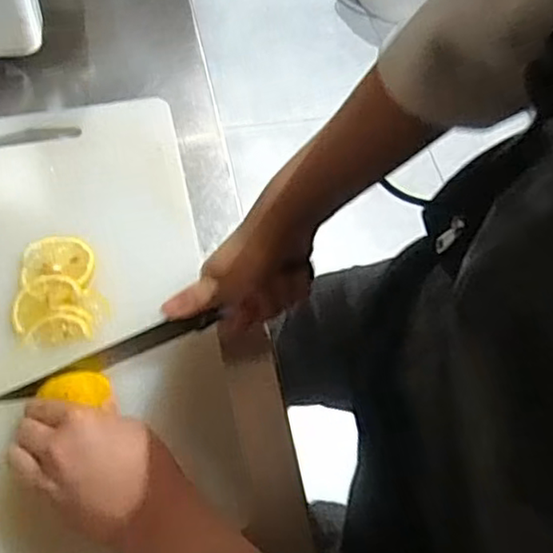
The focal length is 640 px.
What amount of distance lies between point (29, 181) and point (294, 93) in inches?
54.21

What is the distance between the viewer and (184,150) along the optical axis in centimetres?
61.6

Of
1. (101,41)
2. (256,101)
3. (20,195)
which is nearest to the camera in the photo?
(20,195)

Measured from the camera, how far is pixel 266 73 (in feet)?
6.17

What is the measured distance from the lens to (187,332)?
504mm

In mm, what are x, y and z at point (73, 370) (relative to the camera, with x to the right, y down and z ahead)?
(-153, 67, 487)

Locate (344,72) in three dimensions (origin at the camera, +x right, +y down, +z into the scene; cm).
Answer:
(20.1, -61.9, 190.2)

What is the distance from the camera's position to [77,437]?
16.45 inches

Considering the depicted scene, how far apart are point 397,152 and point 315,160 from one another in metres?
0.06

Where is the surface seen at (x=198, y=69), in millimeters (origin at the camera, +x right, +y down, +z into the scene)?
(-87, -230, 680)

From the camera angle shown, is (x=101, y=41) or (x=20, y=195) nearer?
(x=20, y=195)

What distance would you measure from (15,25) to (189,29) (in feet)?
0.71

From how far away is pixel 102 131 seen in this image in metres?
0.60

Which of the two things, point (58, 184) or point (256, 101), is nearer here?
point (58, 184)

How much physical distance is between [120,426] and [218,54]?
1.71 meters

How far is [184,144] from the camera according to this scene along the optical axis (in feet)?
2.03

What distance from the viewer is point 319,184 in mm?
440

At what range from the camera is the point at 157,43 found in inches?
26.96

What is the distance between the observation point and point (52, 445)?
16.56 inches

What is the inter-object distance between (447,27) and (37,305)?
1.218 feet

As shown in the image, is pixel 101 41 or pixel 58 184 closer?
pixel 58 184

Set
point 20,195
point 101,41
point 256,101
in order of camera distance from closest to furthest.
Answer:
1. point 20,195
2. point 101,41
3. point 256,101

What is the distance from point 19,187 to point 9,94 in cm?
14.8
